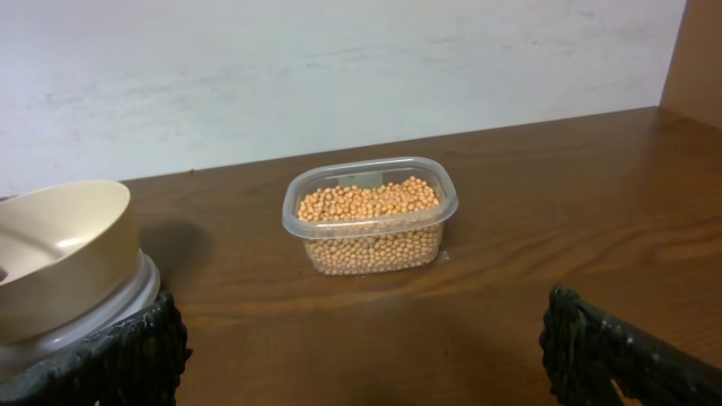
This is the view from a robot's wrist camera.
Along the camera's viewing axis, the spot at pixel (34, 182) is 59 centimeters out.
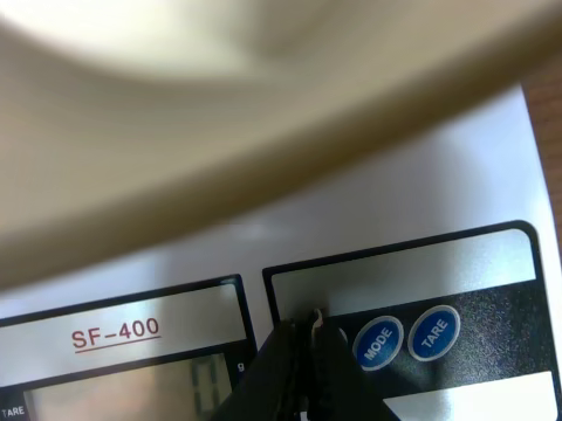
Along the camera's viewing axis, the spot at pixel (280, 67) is 11 centimeters out.
